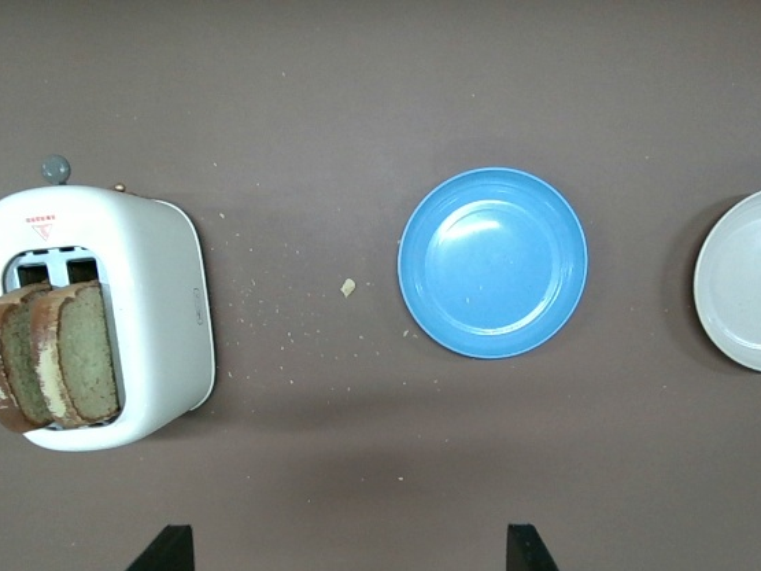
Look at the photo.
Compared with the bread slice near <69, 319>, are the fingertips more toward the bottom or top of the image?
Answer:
bottom
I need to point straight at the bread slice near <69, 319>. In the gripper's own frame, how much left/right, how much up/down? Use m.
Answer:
left 0.221 m, then up 0.054 m
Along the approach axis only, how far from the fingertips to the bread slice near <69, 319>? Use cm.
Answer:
22.6 cm
